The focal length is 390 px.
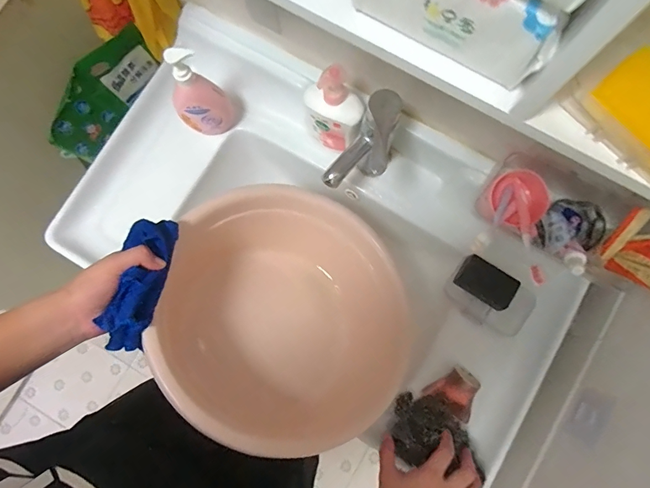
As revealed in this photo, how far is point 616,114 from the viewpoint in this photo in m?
0.300

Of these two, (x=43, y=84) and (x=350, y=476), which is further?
(x=350, y=476)

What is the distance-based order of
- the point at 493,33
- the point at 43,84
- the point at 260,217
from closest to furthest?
the point at 493,33 < the point at 260,217 < the point at 43,84

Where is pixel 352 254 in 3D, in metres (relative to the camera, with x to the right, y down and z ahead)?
(0.046, 0.018, 0.638)

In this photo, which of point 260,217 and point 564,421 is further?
point 260,217

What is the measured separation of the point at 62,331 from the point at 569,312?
26.98 inches

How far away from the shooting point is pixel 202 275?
68.3 centimetres

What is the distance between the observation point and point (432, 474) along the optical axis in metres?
0.509

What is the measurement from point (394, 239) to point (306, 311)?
0.743 ft

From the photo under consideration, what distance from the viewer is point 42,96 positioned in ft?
2.532

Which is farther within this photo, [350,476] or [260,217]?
[350,476]

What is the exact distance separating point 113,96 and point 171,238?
1.491ft

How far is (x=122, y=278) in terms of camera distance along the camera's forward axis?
0.422m

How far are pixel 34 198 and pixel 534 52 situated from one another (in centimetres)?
95.6

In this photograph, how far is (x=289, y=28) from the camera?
621 mm

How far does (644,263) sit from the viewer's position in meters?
0.496

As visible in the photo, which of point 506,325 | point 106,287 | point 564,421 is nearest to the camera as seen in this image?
point 106,287

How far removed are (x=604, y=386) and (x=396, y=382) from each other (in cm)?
27.8

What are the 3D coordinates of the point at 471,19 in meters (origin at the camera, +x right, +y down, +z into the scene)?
(0.104, -0.159, 0.277)

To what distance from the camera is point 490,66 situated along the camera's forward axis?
0.309 m

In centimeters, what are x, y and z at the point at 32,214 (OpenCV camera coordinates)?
(-63.3, -6.4, 84.3)

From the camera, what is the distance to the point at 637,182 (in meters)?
0.313

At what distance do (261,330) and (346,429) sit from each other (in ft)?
0.751
